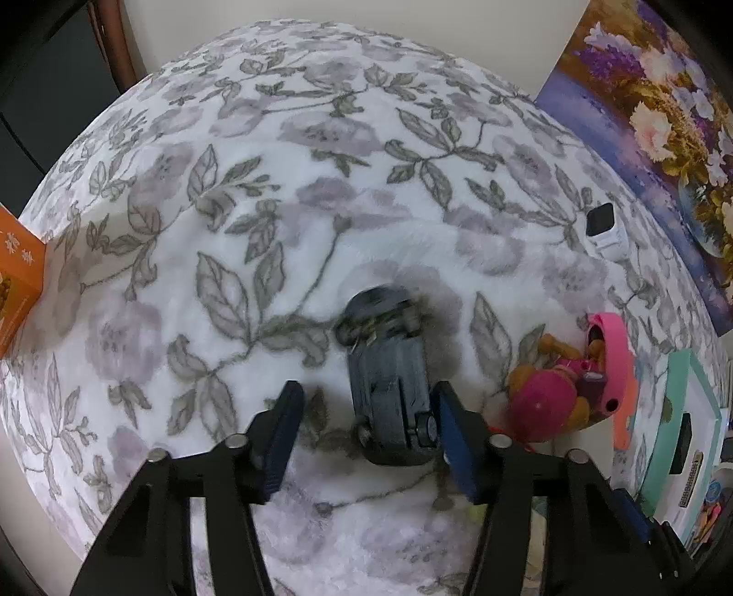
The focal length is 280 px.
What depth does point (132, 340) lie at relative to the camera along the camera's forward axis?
120mm

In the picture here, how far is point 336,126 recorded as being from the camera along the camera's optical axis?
17.4 cm

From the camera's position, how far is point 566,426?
101 mm

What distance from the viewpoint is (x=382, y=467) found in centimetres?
11.9

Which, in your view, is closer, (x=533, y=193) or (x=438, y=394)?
(x=438, y=394)

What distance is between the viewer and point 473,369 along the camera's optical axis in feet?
0.45

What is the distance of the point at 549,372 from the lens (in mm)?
113

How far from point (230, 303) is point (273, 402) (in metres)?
0.05

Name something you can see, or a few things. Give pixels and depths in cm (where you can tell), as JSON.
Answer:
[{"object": "orange box", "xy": [19, 275]}, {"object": "dark grey toy car", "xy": [390, 376], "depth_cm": 10.5}, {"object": "flowered blanket", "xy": [275, 184], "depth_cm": 15.3}]

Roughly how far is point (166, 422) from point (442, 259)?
17.3 cm

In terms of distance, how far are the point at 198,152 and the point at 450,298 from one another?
0.20 m

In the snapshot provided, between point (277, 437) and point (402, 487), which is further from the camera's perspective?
point (402, 487)

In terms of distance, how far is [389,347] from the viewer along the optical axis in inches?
4.26

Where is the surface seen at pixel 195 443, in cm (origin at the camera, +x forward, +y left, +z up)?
(11.1, 8.4, -6.4)

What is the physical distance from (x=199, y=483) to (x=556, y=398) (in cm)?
14.2

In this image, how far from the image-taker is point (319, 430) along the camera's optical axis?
121 mm

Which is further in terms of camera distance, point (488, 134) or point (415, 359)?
point (488, 134)

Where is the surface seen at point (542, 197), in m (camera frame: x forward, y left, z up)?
(0.179, -0.142, 0.094)
